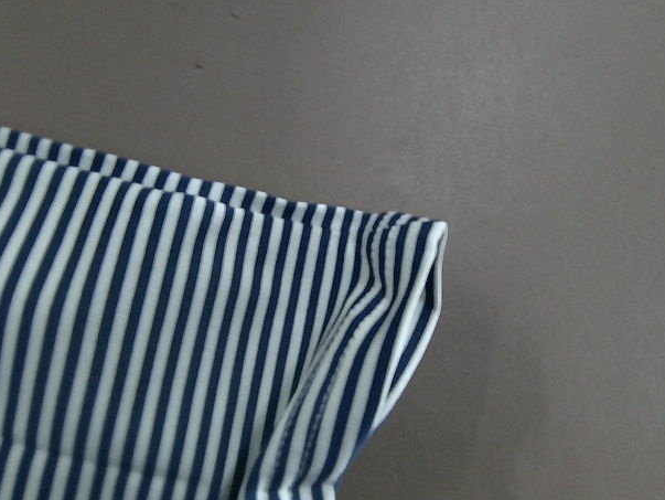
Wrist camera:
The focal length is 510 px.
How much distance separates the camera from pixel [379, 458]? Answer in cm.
around 15.2 centimeters
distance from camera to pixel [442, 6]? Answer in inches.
around 7.0 inches
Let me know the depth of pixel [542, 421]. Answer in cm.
around 16.3 centimeters
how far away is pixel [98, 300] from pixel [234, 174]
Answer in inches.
around 2.1 inches
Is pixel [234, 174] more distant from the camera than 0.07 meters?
yes
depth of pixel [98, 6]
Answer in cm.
around 15.8 centimeters
